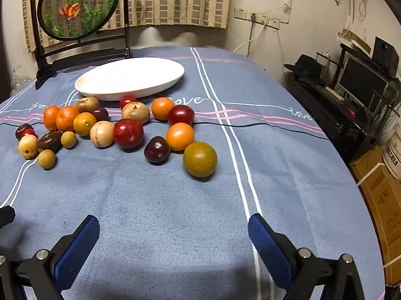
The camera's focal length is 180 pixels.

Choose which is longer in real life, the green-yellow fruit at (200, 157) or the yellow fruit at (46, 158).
the green-yellow fruit
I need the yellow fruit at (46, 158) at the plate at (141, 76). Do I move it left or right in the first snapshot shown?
right
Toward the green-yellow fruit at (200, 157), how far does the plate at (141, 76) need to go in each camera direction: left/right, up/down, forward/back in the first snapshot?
right 0.107 metres, down 0.212 metres, back 0.219 metres
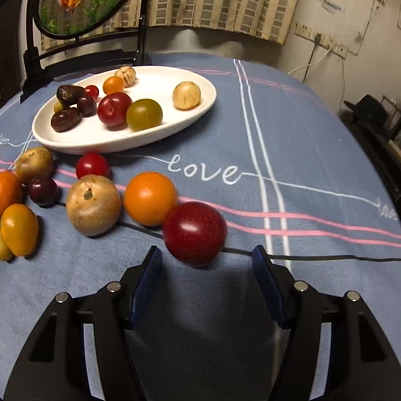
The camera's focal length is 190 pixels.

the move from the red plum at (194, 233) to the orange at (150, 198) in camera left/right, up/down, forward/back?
left 0.028 metres, up 0.019 metres, forward 0.015 metres
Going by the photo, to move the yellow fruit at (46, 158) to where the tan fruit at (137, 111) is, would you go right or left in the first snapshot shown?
right
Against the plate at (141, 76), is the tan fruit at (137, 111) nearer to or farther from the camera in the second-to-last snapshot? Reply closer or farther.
closer
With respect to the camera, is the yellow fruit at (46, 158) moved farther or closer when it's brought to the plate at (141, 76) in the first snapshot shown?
farther
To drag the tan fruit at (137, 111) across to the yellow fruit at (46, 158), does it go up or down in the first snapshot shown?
down
